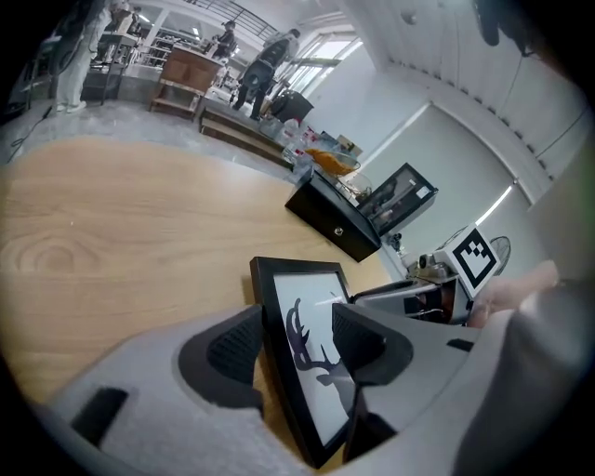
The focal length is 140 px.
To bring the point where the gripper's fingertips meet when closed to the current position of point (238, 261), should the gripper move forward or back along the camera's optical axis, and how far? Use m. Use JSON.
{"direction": "forward", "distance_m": 0.031}

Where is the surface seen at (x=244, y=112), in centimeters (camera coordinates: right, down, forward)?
(-84.9, -204.1, 176.3)

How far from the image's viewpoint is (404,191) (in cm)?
100.2

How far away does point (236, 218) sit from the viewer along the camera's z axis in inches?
6.97

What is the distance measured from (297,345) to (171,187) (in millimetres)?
220

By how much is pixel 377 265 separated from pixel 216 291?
510 mm

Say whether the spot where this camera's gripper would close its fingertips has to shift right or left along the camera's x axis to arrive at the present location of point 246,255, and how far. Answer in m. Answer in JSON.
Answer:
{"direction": "left", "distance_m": 0.065}

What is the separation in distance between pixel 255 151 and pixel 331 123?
1750mm

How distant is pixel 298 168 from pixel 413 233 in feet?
6.390

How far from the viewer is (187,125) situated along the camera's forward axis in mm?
1056

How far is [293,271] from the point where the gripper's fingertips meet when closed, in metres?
0.044

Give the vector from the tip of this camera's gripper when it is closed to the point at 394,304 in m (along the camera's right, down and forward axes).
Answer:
(0.104, 0.025, 0.023)

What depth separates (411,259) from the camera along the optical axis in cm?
151.4

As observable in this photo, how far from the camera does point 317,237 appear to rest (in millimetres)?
289

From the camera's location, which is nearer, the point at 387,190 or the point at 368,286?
the point at 368,286

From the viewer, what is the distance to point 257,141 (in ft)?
5.768

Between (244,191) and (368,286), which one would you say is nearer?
(244,191)

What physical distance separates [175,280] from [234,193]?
15.3 centimetres

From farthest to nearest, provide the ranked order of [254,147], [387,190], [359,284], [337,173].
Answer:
[254,147] > [337,173] > [387,190] > [359,284]

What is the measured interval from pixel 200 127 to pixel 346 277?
195.9cm

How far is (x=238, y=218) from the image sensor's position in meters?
0.179

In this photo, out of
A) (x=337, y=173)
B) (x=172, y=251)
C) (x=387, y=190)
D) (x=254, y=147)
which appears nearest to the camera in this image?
(x=172, y=251)

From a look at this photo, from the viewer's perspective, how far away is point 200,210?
0.475 ft

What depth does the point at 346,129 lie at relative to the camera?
2.077 meters

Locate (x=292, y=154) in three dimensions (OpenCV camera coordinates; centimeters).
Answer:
(-7.2, -127.9, 200.5)

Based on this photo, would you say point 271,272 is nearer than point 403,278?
Yes

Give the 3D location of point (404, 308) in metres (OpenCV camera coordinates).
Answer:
(0.123, 0.082, 0.126)
